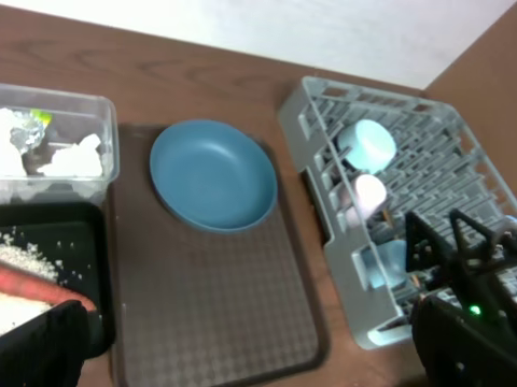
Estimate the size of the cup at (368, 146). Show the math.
Actual span ≈ 10.1 cm
Edges: (355, 123), (381, 169)
Apparent span = √((381 - 355)² + (169 - 123)²) = 53 px
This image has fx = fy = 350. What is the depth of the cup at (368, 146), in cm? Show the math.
Distance from the camera = focal length × actual span / apparent span = 350 × 10.1 / 53 = 66.7 cm
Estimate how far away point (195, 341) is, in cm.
44.0
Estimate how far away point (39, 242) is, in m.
0.42
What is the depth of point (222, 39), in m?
0.76
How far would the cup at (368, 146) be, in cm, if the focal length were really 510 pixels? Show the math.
Distance from the camera = focal length × actual span / apparent span = 510 × 10.1 / 53 = 97.2 cm
